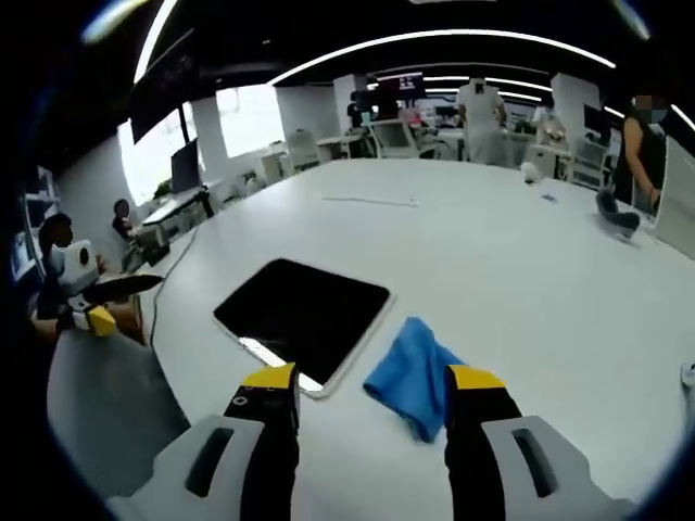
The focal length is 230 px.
[INFO] depth at the surface at [327, 405]: 18 cm
[INFO] the cloth at [413, 375] vs the surface at [242, 105] farther: The surface at [242, 105]
[INFO] less depth (the surface at [535, 188] vs the surface at [409, 344]): The surface at [409, 344]
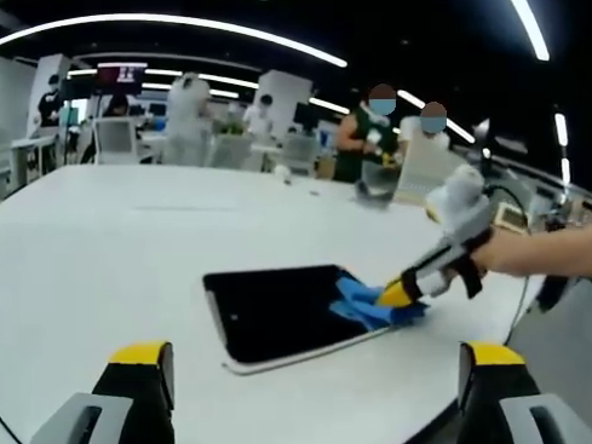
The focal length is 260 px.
[INFO] depth at the cloth at [371, 304]: 31 cm
[INFO] the surface at [329, 117] vs the surface at [224, 159] farther: The surface at [329, 117]
[INFO] less depth (the surface at [294, 222] vs the surface at [447, 154]): The surface at [294, 222]
